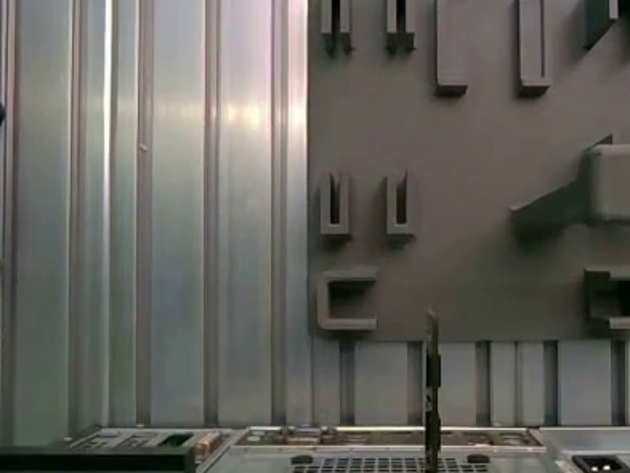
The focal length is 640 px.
Measured from the camera, pixel (210, 379) is 0.372 metres away.
Measured from the camera, pixel (228, 313) is 0.373 metres away.
Measured from the camera, pixel (516, 302) is 0.352 metres away.
Measured from the camera, pixel (207, 416) is 0.372 metres away.
Measured from the camera, pixel (311, 69) is 0.375 metres away.
